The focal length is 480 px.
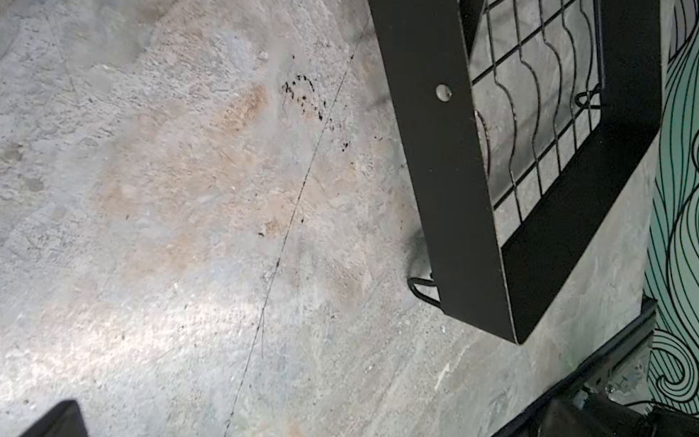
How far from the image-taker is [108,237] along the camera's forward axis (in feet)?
0.616

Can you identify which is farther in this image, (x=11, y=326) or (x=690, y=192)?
(x=690, y=192)

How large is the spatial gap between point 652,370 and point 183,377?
81.8cm

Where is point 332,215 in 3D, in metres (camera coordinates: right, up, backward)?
(-0.010, 0.003, -0.272)

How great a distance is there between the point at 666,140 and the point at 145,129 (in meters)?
0.781

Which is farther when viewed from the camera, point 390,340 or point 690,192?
point 690,192

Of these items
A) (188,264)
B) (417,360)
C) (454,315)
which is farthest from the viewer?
(417,360)

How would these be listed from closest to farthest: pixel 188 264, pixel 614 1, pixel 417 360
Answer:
pixel 188 264, pixel 417 360, pixel 614 1

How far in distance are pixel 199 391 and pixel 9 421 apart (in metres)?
0.078

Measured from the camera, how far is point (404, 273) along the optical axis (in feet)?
1.083

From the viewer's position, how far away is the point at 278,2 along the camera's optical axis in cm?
21.8

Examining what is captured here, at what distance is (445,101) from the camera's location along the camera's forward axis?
0.229m

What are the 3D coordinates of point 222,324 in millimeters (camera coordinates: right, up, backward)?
(-62, -47, -236)

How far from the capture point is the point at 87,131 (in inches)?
6.80

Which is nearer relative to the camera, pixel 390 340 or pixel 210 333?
pixel 210 333

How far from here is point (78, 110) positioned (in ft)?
0.553

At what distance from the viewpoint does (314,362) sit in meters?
0.286

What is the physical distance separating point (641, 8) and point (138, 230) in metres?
0.424

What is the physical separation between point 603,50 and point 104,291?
1.445 feet

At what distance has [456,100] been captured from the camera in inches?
8.84

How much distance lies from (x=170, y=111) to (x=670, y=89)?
0.769m

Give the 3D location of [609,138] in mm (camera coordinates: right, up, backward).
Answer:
(234, 70, -445)

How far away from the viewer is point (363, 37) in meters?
0.260
